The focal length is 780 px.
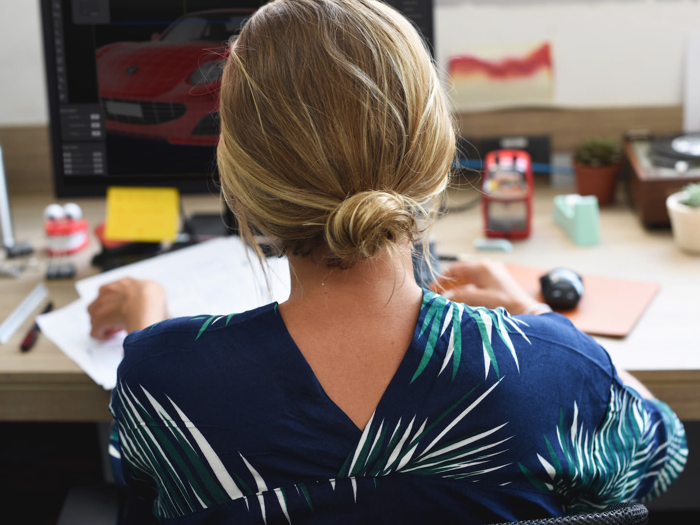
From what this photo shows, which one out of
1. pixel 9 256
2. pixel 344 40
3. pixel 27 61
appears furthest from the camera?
pixel 27 61

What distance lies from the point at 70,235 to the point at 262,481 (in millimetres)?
860

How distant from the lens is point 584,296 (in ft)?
3.89

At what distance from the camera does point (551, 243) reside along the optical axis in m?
1.40

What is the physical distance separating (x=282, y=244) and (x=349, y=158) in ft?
0.40

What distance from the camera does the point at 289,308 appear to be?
0.74 m

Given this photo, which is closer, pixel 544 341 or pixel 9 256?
pixel 544 341

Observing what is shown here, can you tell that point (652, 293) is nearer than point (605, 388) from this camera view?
No

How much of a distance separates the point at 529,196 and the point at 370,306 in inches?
29.4

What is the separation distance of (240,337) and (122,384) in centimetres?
13

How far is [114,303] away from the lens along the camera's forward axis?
1102mm

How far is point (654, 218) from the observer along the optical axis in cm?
142

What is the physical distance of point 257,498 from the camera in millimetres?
724

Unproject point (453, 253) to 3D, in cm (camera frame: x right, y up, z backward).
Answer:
(18, 2, -137)

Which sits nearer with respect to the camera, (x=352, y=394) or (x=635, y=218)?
(x=352, y=394)

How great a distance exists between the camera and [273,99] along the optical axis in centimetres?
69

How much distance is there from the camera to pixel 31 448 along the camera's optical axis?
156cm

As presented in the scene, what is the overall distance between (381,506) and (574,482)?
0.21 metres

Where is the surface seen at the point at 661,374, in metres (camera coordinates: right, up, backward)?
(0.40, -0.14, -1.00)

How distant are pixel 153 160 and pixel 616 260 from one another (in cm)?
81

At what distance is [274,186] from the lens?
2.31 feet

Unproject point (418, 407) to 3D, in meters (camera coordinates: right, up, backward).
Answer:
(0.06, -0.13, -0.71)

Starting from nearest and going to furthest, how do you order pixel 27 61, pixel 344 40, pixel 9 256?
pixel 344 40 → pixel 9 256 → pixel 27 61
